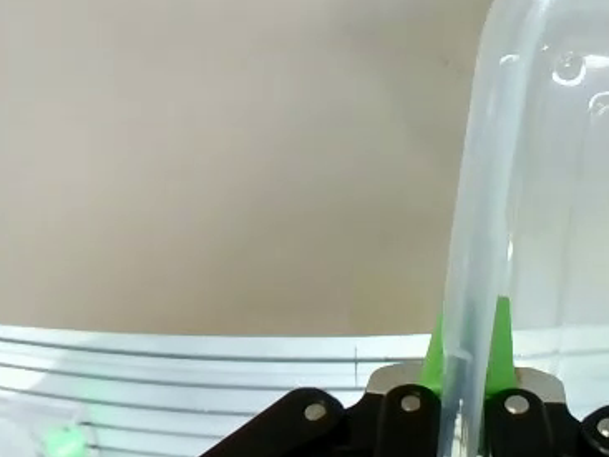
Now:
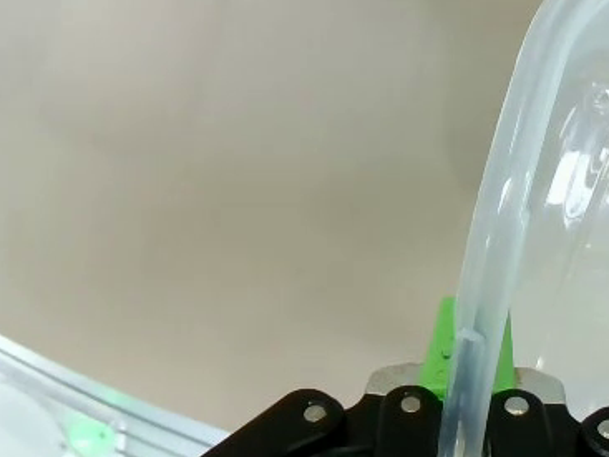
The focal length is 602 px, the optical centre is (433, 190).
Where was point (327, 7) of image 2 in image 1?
out of view
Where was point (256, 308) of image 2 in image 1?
[82, 188]
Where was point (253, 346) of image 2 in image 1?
[92, 229]
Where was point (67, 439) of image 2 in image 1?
[44, 449]
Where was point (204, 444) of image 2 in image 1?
[160, 410]
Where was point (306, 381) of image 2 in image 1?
[145, 249]
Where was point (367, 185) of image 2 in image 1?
[128, 33]
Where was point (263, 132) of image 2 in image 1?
[42, 26]
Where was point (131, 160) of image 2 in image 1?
out of view
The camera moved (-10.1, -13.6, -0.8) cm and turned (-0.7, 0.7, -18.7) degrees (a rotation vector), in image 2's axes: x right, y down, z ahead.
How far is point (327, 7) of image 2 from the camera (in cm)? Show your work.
Same point in image 1: out of view, so can't triangulate
Estimated depth ≈ 27.4 cm
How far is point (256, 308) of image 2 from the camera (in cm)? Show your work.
Same point in image 1: (82, 188)
Lens distortion: too large to triangulate
Estimated depth ≈ 31.8 cm
